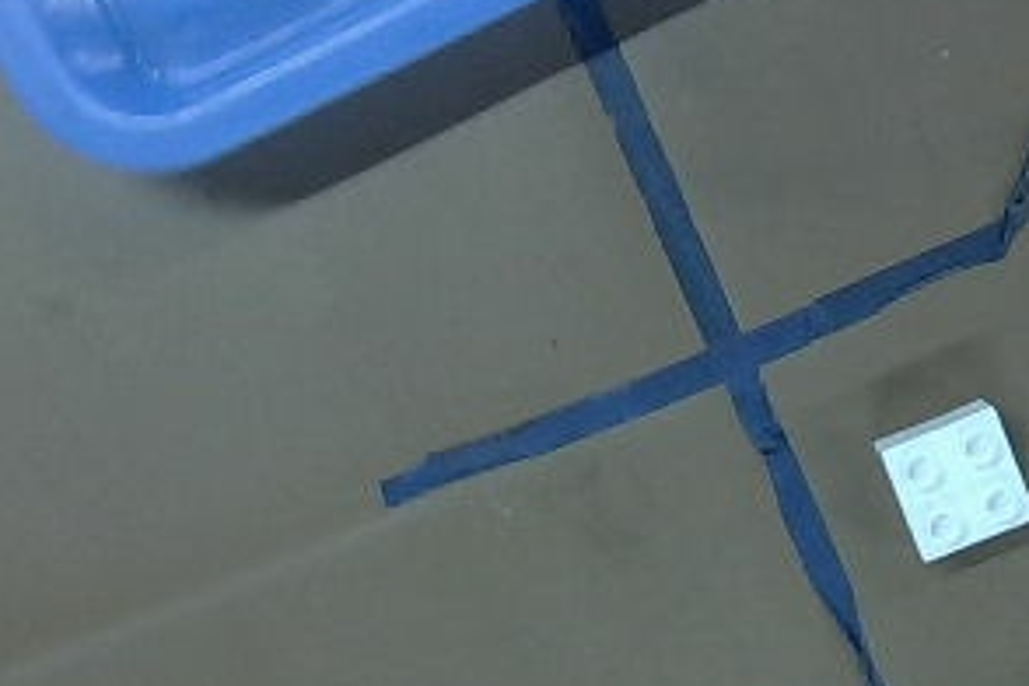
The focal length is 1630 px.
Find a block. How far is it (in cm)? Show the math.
Pixel: (960, 488)
Opposite edges: (932, 420), (983, 542)
Size in the image = √((983 - 932)² + (542 - 420)²) = 132 px
Real size ≈ 3.5 cm
Distance = focal length · real size / size in the image = 1630 · 3.5 / 132 = 43.2 cm
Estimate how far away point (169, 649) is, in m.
0.447
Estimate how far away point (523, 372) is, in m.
0.435
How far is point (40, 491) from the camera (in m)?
0.441
